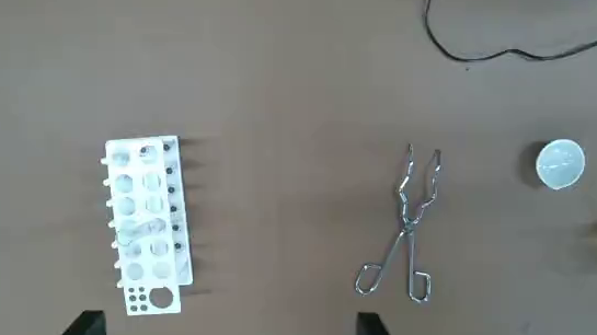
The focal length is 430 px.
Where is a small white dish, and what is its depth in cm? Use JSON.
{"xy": [560, 162], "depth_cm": 57.7}
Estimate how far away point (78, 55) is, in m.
0.586
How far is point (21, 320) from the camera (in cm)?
65.2
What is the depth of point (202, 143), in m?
0.603
